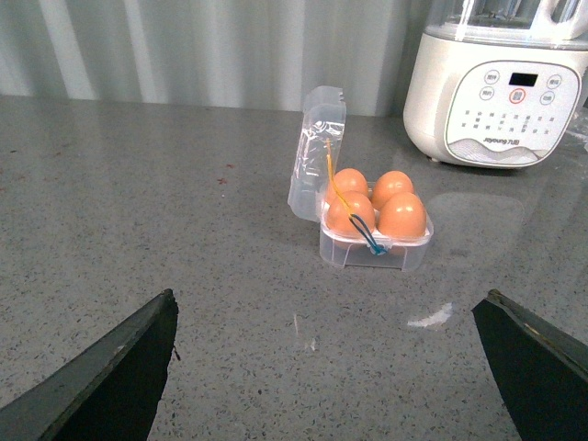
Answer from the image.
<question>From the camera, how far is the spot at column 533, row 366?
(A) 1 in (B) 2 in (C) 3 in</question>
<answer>(C)</answer>
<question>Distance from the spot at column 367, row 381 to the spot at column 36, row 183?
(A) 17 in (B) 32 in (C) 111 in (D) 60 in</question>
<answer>(A)</answer>
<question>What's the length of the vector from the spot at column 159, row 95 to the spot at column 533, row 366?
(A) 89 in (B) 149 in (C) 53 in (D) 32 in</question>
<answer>(D)</answer>
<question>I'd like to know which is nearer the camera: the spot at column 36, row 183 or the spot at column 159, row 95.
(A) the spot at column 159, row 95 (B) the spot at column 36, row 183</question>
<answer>(B)</answer>
